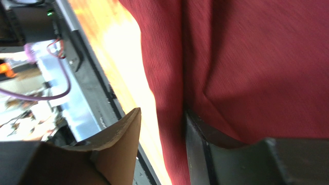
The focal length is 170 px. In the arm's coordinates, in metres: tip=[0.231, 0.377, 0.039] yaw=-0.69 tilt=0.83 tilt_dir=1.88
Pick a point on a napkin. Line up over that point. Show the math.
Napkin: at (250, 58)
Going straight down, the gripper lands at: (161, 111)
Gap right in the picture ≈ 0.059 m
Gap up in the picture ≈ 0.055 m
Picture right, in the arm's axes = (cos(yaw), sin(yaw)) = (cos(-0.69), sin(-0.69)) = (0.771, -0.637)
Picture up, in the arm's axes = (-sin(yaw), cos(yaw)) = (0.637, 0.771)
Move = gap right · picture right + gap up · picture up = 0.059 · (0.771, -0.637) + 0.055 · (0.637, 0.771) = (0.081, 0.005) m
Target = tip + move = (0.231, 0.377) + (0.081, 0.005) = (0.312, 0.382) m
Distance to move = √(0.081² + 0.005²) = 0.081 m
Lined up before moving (within 0.02 m)? 0.081 ≥ 0.02, so no
